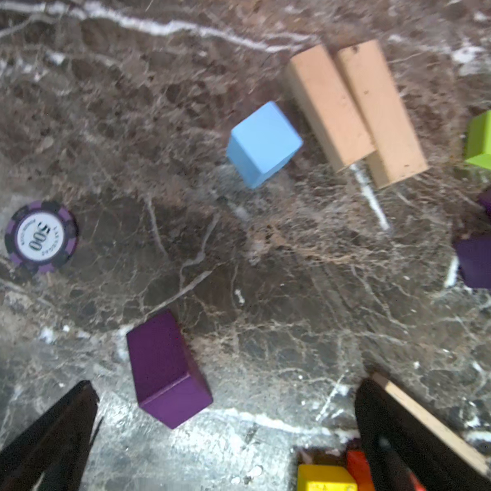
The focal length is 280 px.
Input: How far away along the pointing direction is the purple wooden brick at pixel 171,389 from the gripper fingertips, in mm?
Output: 27 mm
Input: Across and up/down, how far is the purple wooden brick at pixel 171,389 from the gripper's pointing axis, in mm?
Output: left by 26 mm, down by 35 mm
